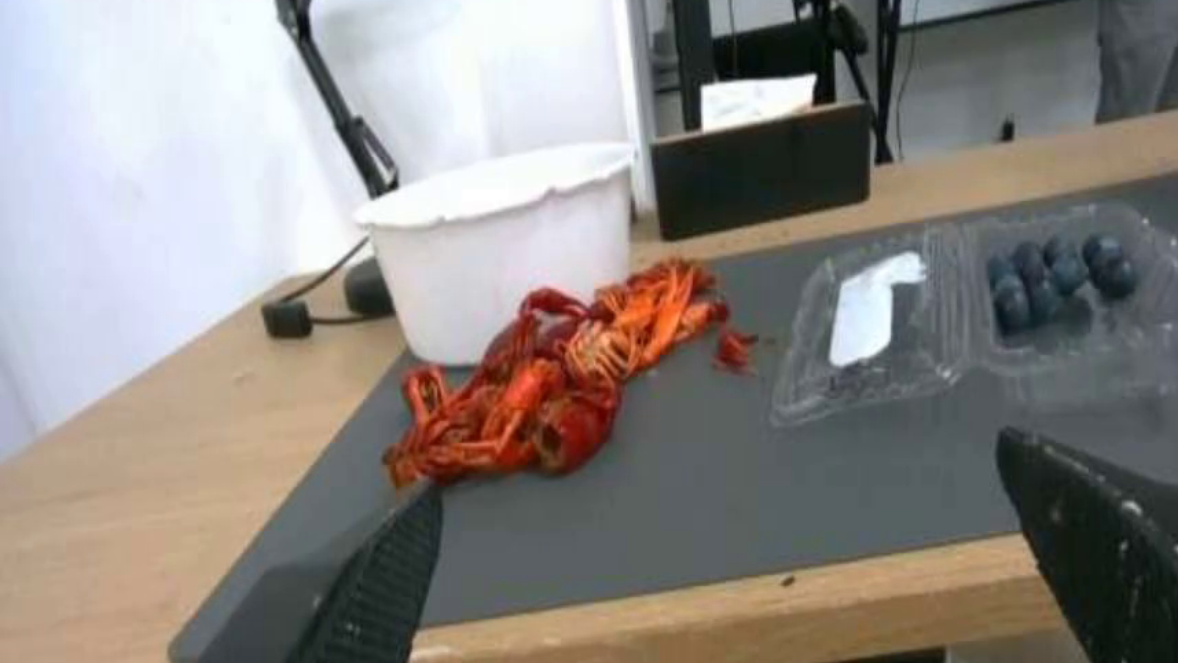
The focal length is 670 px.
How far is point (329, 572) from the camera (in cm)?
9.1
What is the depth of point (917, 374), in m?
0.329
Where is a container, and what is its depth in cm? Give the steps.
Location: (488, 233)
Edges: (390, 295), (629, 195)
Size in pixels = √((629 − 390)² + (295 − 195)²) = 259 px
Real size ≈ 18.8 cm
Distance from the camera = focal length × real size / size in pixels = 670 × 18.8 / 259 = 48.6 cm
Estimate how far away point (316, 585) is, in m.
0.089
